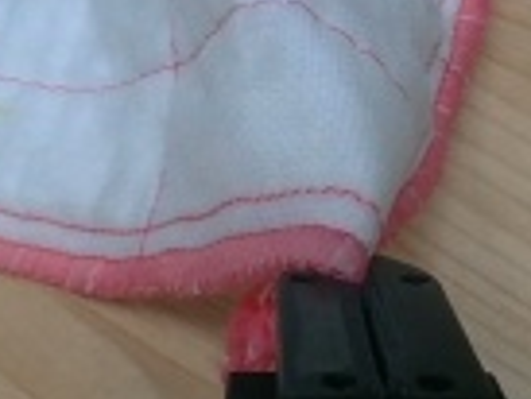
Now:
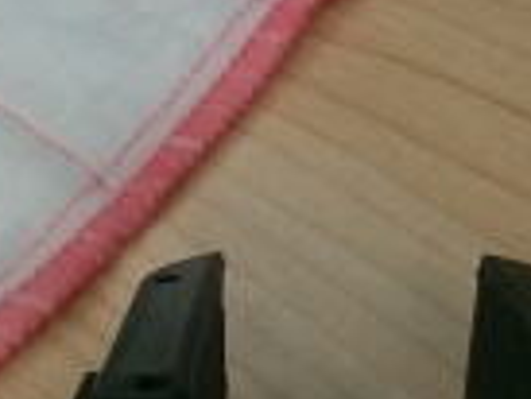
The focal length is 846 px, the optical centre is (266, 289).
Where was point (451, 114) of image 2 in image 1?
out of view
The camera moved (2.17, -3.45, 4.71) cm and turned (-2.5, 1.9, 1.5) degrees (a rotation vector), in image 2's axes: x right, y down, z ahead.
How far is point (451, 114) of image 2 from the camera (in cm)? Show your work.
Match in image 1: out of view, so can't triangulate
Depth by eye ≈ 14.5 cm
